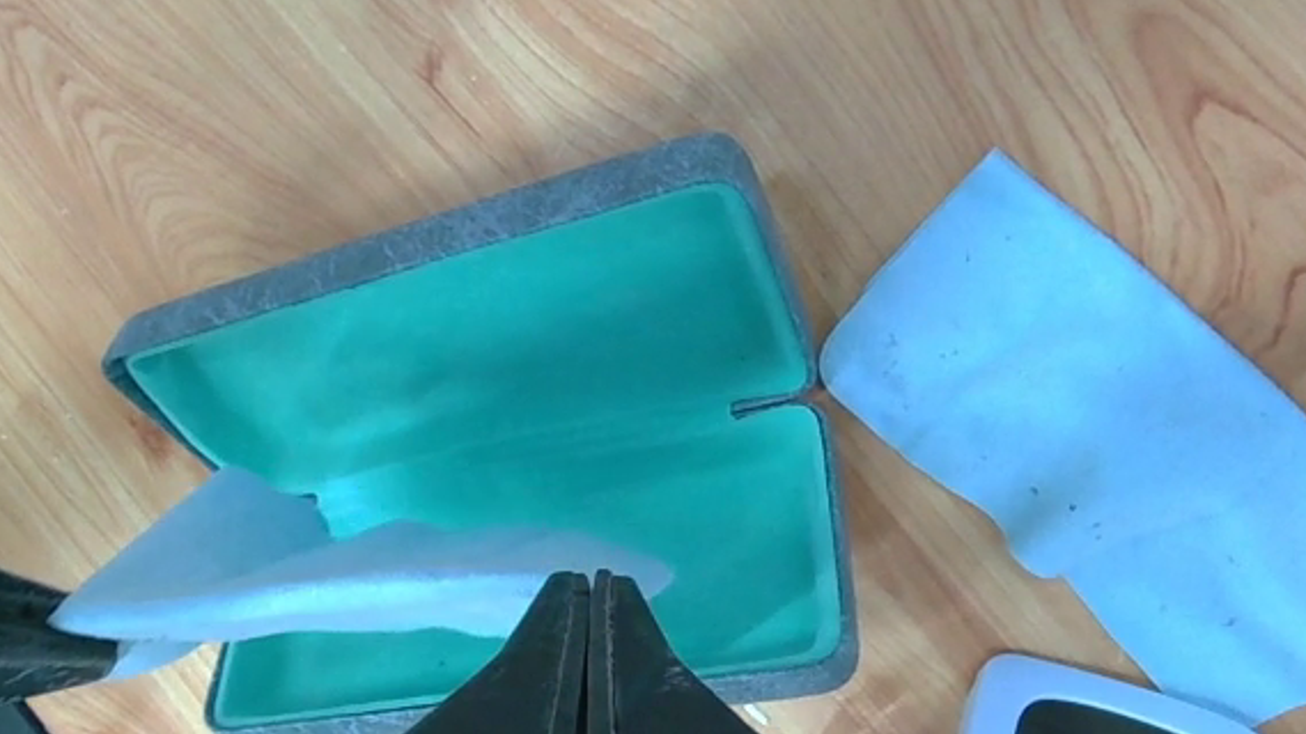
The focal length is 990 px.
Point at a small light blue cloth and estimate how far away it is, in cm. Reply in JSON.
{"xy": [1020, 358], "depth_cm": 21.4}
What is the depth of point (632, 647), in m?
0.109
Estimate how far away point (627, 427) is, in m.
0.239
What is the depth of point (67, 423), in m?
0.314
